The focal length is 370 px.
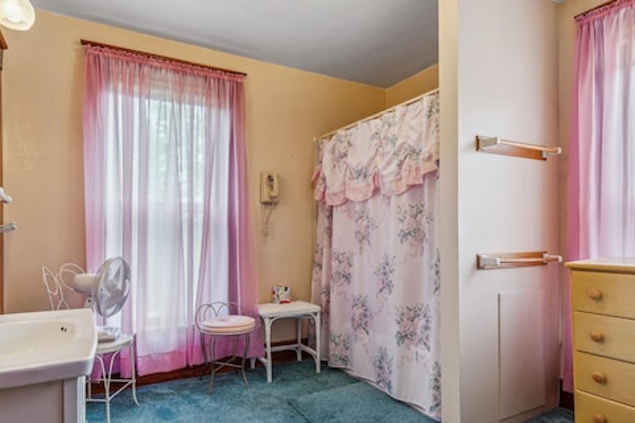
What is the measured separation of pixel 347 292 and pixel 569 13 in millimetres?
2374

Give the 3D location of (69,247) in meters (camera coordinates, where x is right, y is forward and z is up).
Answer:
(-1.71, 2.50, -0.25)

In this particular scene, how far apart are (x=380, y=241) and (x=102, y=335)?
6.22 ft

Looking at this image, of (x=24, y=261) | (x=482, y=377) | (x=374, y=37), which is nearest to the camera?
(x=482, y=377)

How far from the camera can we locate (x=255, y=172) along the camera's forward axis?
10.6ft

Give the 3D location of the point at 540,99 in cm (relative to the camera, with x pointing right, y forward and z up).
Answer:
(138, 238, 69)

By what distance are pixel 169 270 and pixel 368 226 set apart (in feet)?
5.04

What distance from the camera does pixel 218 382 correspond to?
2696 mm

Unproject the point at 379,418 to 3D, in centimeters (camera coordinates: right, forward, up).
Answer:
(37, 216, -123)

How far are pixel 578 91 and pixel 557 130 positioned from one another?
259 mm

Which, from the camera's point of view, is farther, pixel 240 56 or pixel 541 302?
pixel 240 56

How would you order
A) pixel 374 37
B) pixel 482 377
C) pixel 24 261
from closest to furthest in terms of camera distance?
1. pixel 482 377
2. pixel 24 261
3. pixel 374 37

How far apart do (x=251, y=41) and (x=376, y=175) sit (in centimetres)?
143

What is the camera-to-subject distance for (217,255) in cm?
294

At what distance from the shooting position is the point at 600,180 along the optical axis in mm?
2151

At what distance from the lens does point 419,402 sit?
2.25 metres

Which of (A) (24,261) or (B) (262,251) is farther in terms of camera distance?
(B) (262,251)

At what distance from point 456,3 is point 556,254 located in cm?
163

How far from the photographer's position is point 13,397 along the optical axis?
0.76 metres

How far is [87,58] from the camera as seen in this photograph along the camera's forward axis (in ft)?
8.41

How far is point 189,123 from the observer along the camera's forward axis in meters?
2.88

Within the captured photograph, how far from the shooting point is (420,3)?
2473 mm

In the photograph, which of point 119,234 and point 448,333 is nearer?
point 448,333
